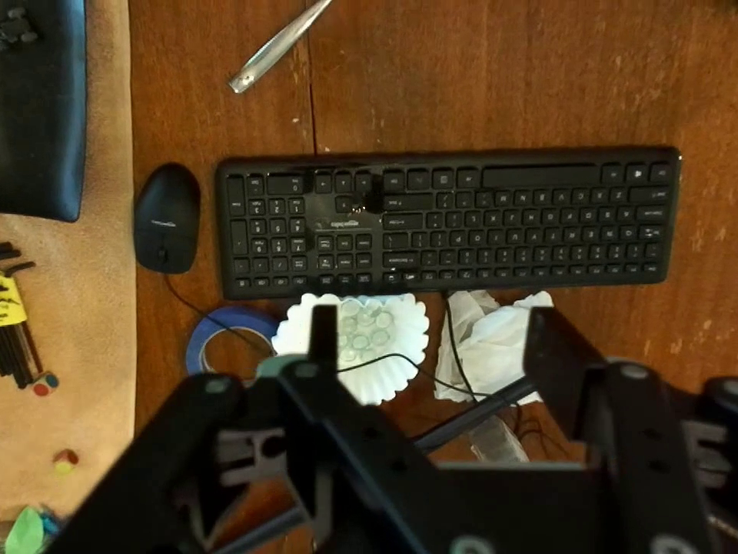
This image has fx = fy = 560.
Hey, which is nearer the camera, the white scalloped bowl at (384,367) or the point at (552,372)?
point at (552,372)
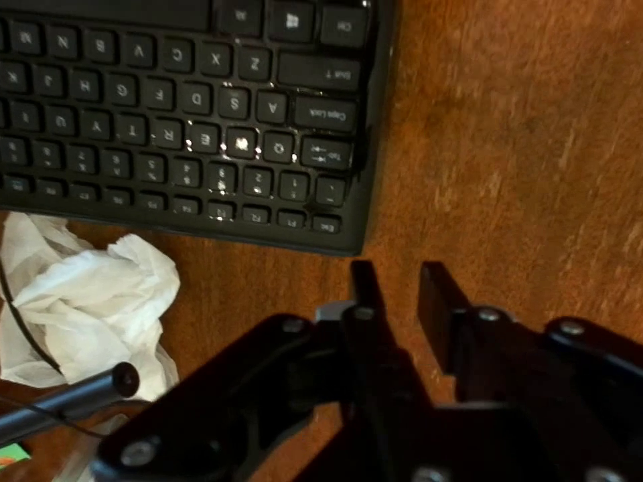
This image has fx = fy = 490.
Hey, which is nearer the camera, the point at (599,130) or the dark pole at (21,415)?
point at (599,130)
